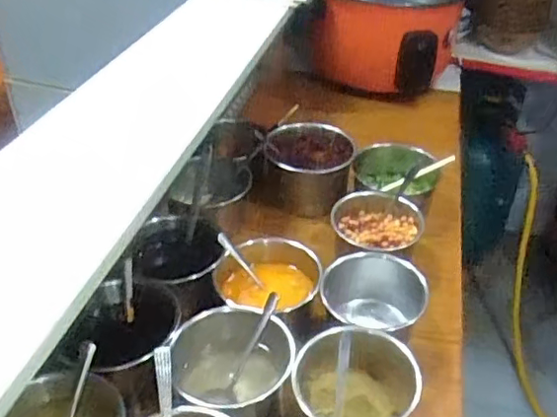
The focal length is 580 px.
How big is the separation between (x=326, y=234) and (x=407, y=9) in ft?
1.646

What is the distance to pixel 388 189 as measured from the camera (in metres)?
0.961

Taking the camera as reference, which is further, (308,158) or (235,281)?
(308,158)

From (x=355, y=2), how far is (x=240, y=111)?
331 mm

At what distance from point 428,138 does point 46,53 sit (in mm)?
1056

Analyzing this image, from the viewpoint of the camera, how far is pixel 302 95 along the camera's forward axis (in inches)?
49.43

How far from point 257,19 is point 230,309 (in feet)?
1.993

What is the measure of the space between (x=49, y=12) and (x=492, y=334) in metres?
1.448

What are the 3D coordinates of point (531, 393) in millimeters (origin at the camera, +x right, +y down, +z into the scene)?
(695, 512, 1530)

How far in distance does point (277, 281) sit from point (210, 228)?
0.381 feet

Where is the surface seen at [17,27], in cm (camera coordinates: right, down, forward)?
(-65.0, -46.0, 158.4)

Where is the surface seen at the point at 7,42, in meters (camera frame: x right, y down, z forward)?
(-0.698, -0.435, 1.644)

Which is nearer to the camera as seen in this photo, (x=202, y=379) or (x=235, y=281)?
(x=202, y=379)

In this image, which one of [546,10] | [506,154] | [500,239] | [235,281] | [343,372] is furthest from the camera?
[500,239]

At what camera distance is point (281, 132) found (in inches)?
37.80

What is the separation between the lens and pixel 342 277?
0.781 metres

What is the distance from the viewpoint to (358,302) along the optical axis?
0.785 m

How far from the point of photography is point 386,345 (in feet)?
2.169

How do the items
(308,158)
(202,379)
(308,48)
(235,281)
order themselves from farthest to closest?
1. (308,48)
2. (308,158)
3. (235,281)
4. (202,379)

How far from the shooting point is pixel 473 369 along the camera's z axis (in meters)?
1.561

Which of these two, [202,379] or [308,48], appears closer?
[202,379]

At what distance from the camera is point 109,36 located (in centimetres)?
159.2

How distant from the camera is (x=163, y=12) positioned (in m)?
1.441
